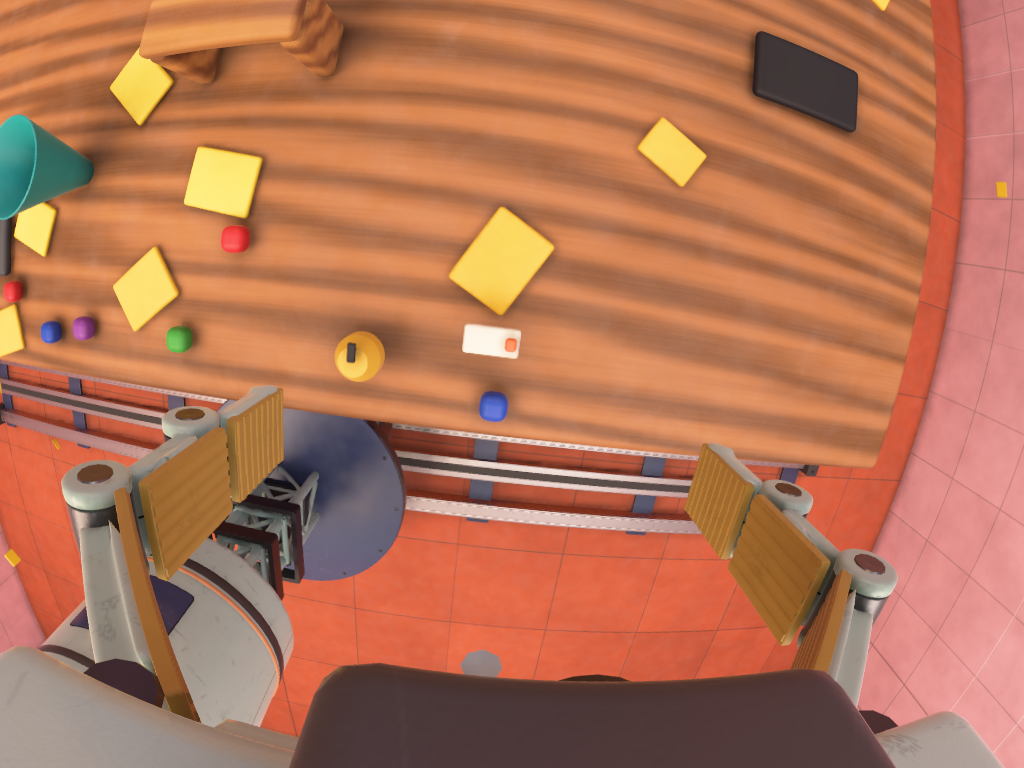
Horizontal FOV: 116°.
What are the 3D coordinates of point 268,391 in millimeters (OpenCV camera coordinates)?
(-96, 3, 183)

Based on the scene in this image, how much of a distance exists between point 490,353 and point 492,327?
2.3 cm

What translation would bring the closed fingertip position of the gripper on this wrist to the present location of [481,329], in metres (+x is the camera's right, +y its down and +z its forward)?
(-0.018, -0.076, 0.236)

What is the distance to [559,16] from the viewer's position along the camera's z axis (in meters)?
0.403

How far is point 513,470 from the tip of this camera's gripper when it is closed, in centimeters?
107.8

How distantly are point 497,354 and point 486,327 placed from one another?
0.026 m

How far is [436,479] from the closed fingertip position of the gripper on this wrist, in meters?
1.130

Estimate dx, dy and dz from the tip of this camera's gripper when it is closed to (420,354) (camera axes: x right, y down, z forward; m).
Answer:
(-0.082, -0.058, 0.289)

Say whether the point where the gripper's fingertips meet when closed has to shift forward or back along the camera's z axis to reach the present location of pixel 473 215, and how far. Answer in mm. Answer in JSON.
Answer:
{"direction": "forward", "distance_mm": 254}

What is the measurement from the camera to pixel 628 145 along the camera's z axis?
441mm

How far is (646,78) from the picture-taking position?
422mm

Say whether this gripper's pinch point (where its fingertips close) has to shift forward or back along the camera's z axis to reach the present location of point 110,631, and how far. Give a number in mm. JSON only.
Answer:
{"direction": "back", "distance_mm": 137}

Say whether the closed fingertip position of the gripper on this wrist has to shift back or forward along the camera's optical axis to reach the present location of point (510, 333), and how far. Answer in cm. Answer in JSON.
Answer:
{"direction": "forward", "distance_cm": 23.7}

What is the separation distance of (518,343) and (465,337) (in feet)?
0.154

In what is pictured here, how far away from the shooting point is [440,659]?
1478 mm

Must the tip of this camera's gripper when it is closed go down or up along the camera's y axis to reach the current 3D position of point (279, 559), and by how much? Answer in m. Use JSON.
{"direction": "down", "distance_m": 0.268}

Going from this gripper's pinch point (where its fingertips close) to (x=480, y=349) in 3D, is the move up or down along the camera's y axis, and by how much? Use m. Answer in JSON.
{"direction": "up", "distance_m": 0.059}

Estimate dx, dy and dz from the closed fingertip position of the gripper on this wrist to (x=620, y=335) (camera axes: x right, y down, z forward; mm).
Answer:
(116, -77, 289)

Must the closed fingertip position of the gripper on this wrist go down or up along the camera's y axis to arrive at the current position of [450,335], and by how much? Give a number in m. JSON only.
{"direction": "up", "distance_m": 0.076}

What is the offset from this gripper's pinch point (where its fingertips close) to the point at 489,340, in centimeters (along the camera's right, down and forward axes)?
(-1.1, -6.7, 23.8)
